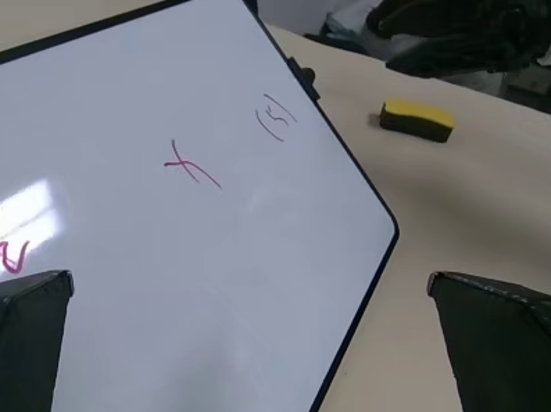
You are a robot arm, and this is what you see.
- Guess the length of the eraser. (Unit: centimetres) A rough figure will do. Leave out the unit.
= 7
